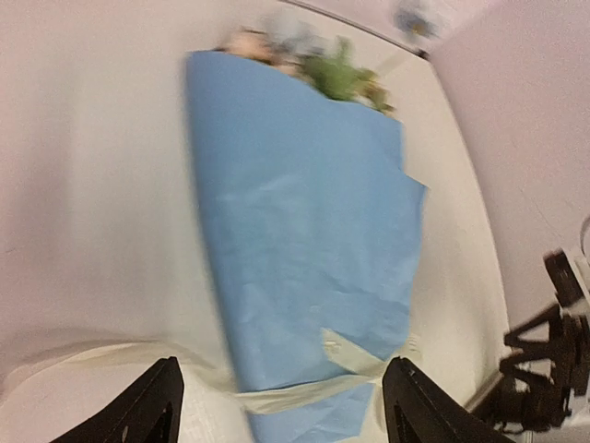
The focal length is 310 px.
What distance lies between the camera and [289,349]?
0.817 feet

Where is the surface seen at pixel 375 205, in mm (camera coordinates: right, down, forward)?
(89, -10, 309)

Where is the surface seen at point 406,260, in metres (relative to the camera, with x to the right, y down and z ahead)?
(0.132, 0.050, 0.330)

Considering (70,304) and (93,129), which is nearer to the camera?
(70,304)

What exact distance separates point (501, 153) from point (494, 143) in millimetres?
28

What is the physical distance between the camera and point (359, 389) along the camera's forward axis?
28.8cm

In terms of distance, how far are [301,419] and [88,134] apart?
0.319 m

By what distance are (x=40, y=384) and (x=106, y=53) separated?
12.41 inches

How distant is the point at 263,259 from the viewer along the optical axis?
24.9 centimetres

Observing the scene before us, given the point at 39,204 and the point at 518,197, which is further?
the point at 518,197

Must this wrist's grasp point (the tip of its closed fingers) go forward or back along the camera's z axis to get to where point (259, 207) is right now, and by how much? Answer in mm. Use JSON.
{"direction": "forward", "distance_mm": 156}

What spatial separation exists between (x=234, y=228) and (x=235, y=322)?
0.074 metres

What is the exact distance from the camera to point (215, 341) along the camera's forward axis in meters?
0.248

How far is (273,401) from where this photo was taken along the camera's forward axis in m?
0.232

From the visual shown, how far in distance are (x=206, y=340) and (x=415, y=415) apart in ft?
0.682

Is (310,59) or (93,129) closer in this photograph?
(93,129)

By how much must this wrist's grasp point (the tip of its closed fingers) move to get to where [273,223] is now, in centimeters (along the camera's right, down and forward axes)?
(-1.2, -4.5, 16.0)

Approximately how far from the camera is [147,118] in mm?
271

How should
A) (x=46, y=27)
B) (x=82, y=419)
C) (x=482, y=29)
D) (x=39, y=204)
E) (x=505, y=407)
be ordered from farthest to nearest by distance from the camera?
(x=482, y=29) > (x=505, y=407) > (x=46, y=27) > (x=39, y=204) > (x=82, y=419)

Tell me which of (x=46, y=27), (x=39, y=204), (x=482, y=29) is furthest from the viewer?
(x=482, y=29)

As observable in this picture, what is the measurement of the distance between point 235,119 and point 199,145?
0.037 meters

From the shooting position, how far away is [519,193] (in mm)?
539

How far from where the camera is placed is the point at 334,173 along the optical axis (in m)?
0.278

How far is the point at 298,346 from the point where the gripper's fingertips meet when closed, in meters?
0.171

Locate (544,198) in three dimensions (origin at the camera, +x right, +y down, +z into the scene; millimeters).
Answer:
(525, -34, 492)

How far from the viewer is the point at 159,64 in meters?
0.292

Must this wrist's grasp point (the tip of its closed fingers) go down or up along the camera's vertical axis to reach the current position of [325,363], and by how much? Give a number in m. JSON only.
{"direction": "down", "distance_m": 0.082}
